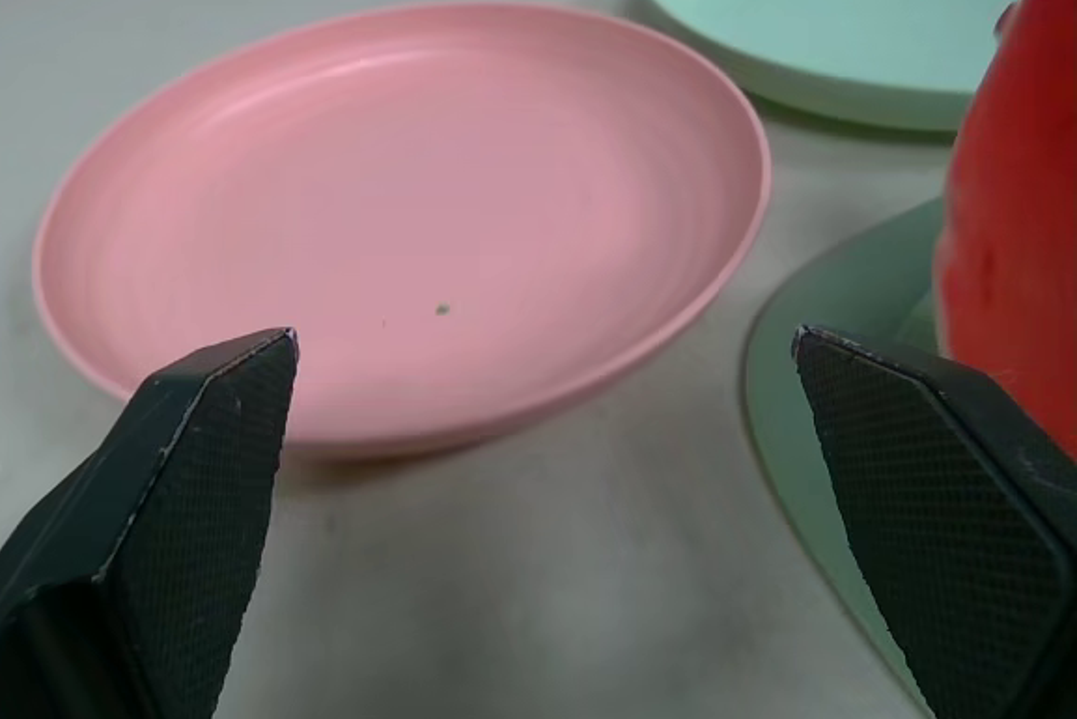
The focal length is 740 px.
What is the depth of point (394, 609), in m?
0.136
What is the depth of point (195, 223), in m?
0.223
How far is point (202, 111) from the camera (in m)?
0.248
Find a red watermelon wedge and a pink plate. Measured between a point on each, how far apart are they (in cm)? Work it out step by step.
Red watermelon wedge: at (1005, 271), depth ≈ 12.1 cm
Pink plate: at (489, 200), depth ≈ 22.1 cm
Gap across the image ≈ 8.8 cm
Depth gap = 22.1 − 12.1 = 10.0 cm
Total distance = √(gap across the image² + depth gap²) = √(8.8² + 10.0²) = 13.3 cm
